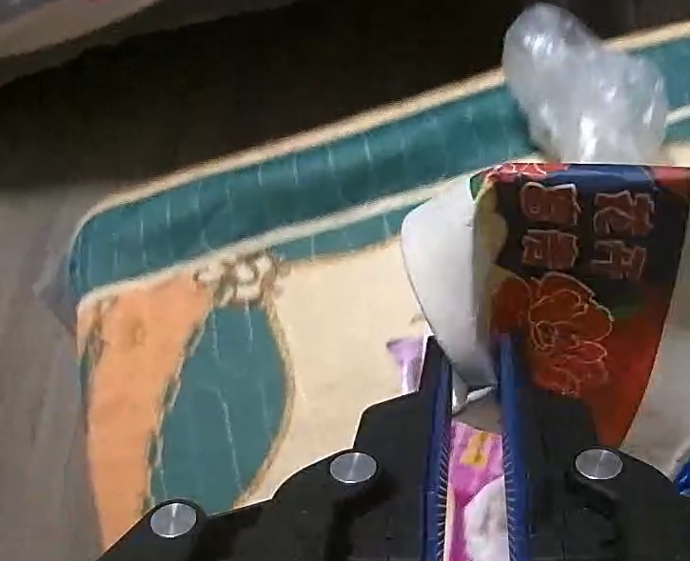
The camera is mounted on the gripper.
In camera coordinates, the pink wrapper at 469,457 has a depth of 21.8 centimetres.
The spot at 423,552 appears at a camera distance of 6.7 centimetres.
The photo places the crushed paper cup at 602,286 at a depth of 10.2 centimetres.
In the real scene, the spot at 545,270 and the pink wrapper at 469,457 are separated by 13.6 centimetres, point to point.
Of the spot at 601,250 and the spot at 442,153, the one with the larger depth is the spot at 442,153.
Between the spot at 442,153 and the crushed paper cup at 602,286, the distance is 20.7 centimetres.
